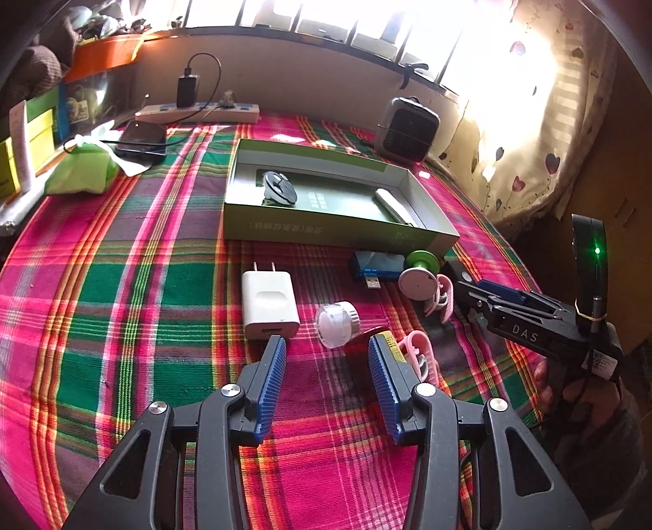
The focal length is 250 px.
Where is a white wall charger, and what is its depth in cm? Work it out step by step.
Position in the image: (268, 304)
Edges: (242, 304), (295, 300)
Size in the image = √((295 − 242)² + (304 − 300)²) = 53 px
Physical size ≈ 3.2 cm
Distance from the camera = focal length × physical size ÷ size in the image = 250 × 3.2 ÷ 53 = 15.1 cm
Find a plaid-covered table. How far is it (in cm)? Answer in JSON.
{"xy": [122, 285], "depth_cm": 13.7}
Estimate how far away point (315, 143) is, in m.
0.393
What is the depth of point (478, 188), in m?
0.579
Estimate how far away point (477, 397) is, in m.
0.161
